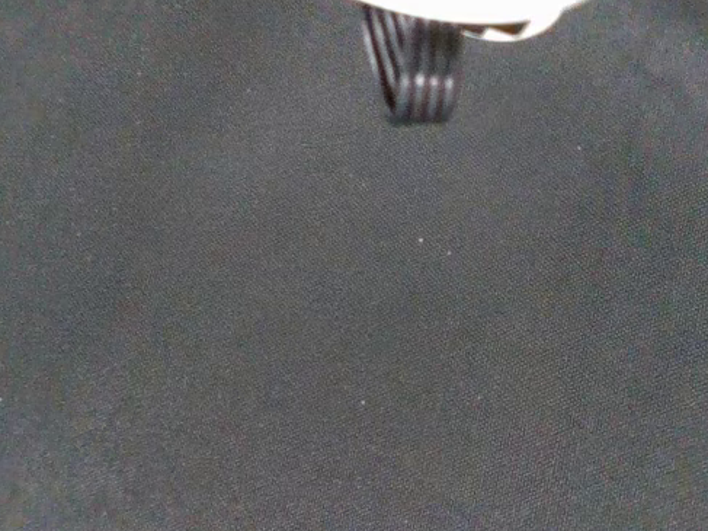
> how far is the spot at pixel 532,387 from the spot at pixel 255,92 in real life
I get 10.1 cm.
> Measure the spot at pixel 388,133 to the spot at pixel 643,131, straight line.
It comes to 6.0 cm.
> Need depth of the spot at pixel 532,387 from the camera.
The spot at pixel 532,387 sits about 20.4 cm away.
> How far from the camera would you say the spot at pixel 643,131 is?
About 21.2 cm.
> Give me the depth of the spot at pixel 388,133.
About 22.1 cm from the camera.
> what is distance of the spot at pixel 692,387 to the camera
Maybe 19.9 cm.
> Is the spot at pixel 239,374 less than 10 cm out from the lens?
no
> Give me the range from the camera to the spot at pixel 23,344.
The depth is 22.4 cm.
